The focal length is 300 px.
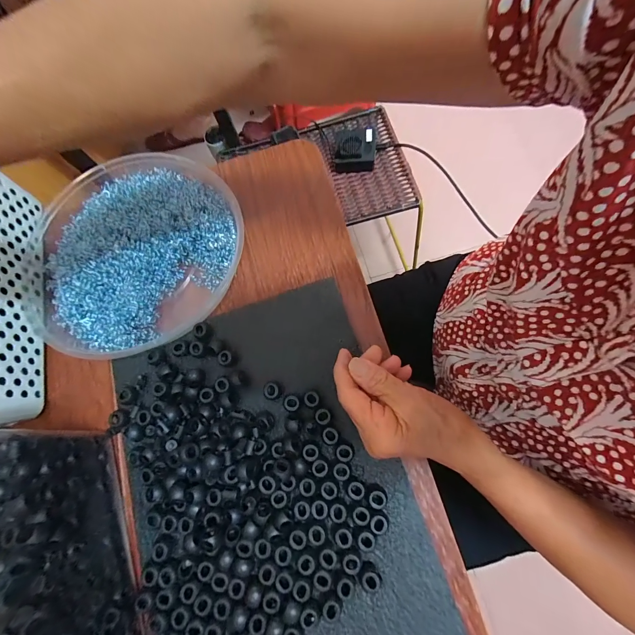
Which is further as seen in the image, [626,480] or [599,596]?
[599,596]

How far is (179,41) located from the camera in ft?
0.476

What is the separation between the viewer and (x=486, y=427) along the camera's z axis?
0.315 meters

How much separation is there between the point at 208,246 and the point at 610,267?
0.330m

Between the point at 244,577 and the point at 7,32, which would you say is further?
the point at 244,577

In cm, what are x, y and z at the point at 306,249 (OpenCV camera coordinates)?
(-1.3, -7.8, 34.5)

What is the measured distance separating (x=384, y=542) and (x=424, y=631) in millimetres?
66

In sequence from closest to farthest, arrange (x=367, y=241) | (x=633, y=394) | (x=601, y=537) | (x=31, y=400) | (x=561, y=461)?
1. (x=633, y=394)
2. (x=601, y=537)
3. (x=561, y=461)
4. (x=31, y=400)
5. (x=367, y=241)

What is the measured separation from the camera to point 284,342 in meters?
0.316

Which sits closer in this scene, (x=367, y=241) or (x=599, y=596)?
(x=599, y=596)

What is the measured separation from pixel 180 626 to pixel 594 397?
0.361 meters

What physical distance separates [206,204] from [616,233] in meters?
0.334

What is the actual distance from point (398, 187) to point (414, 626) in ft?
2.001

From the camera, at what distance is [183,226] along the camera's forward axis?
32.1 centimetres

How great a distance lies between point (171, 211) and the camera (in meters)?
0.318

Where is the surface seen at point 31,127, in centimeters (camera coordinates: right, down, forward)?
(-14.7, -9.7, 15.4)

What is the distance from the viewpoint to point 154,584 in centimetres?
25.4

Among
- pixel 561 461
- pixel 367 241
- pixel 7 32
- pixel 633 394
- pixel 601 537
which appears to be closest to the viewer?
pixel 7 32

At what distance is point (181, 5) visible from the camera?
0.453 ft

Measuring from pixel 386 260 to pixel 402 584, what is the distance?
2.689ft

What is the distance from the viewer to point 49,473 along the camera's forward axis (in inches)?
8.76

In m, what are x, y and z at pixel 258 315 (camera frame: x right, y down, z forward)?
(-0.062, -0.002, 0.319)

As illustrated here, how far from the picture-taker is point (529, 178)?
0.492 meters
